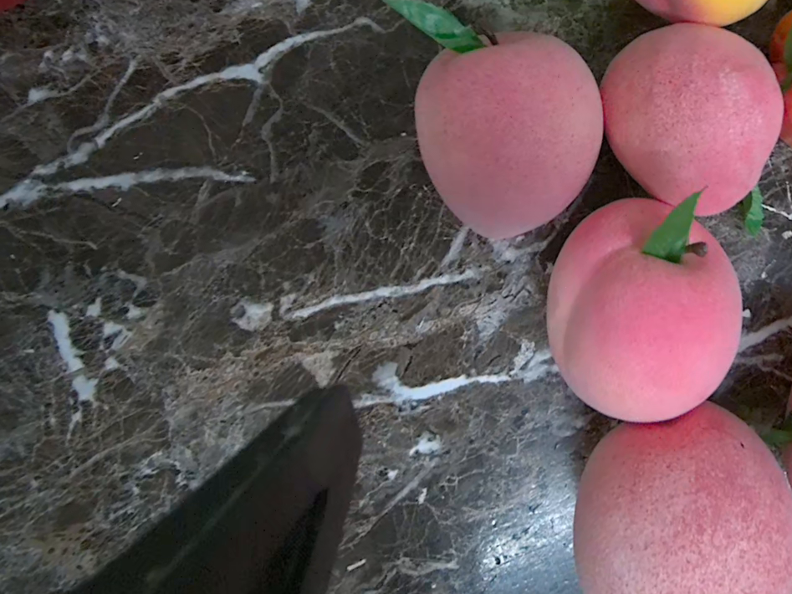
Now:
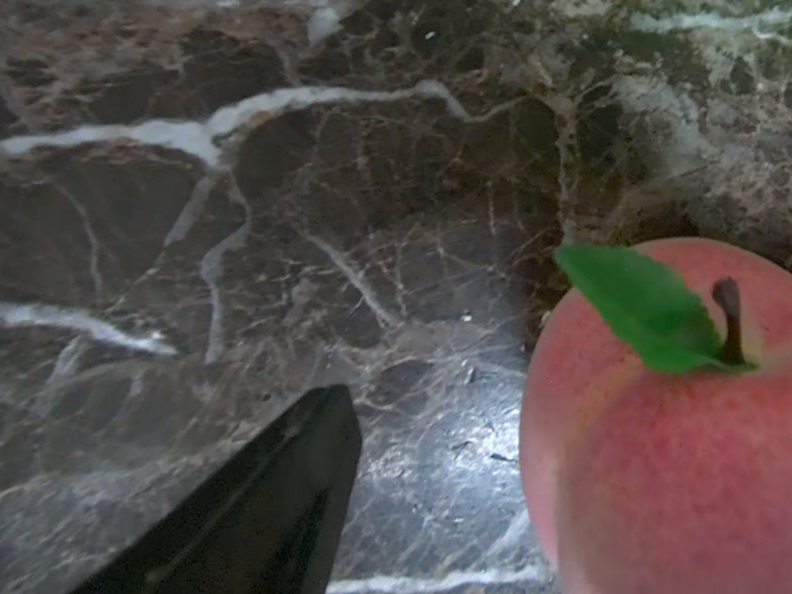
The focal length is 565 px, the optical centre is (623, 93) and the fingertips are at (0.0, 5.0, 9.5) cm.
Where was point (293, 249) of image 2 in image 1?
[306, 115]
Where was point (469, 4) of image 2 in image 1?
out of view
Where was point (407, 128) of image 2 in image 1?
[353, 43]
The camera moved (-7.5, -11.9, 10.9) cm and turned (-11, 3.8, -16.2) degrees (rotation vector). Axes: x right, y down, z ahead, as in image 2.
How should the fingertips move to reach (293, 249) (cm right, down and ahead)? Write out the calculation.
In image 1: (306, 115)
Lens distortion: small
Without the rotation = (306, 115) rotated by (11, -3.8, 16.2) degrees = (268, -96)
Disparity in y = -96 − 249 = -345 px
Pixels from centre = -96 − 93 = -189 px
Depth = (focal length × move down − pixels from centre × move ahead) / disparity = (565 × (-11.9) − (-189) × 10.9) / (-345) = (-6723.5 − (-2060.1)) / (-345) = -4663.4 / (-345) = 13.5 cm
Right of the camera ≈ -7.9 cm
Down from the camera ≈ 3.5 cm
Offset = (right, down, depth) − fingertips = (-7.9, 3.5, 13.5) − (0.0, 5.0, 9.5) = (-7.9, -1.5, 4.0) cm
Would closing now pinch that exact spot? no
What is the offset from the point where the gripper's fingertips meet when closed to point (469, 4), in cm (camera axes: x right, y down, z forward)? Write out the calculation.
In image 1: out of view, so can't triangulate
Depth ≈ 14.4 cm
Right of the camera ≈ -3.9 cm
Down from the camera ≈ -2.1 cm
Offset = (right, down, depth) − fingertips = (-3.9, -2.1, 14.4) − (0.0, 5.0, 9.5) = (-3.9, -7.1, 4.9) cm
Would closing now pinch that exact spot? no
